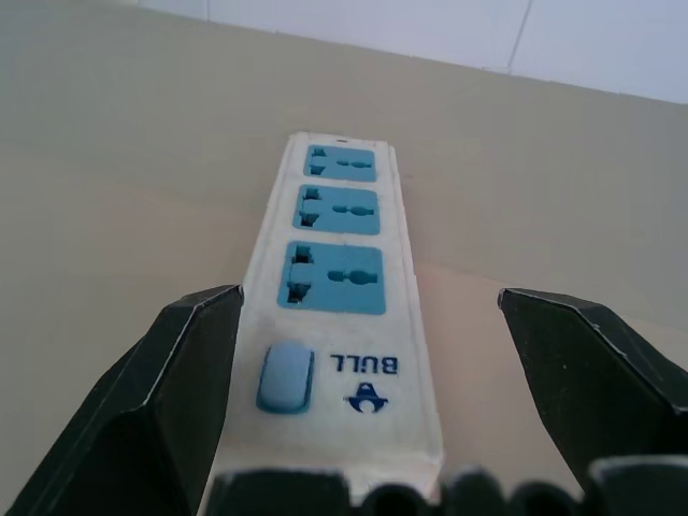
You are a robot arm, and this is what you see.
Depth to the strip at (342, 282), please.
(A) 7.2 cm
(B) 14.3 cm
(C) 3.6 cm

B

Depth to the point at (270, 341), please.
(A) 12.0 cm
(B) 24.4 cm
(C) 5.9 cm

A

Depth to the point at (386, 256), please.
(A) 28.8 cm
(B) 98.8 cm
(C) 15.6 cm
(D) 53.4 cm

C

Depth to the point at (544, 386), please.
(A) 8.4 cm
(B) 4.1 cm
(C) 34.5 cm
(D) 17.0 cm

A

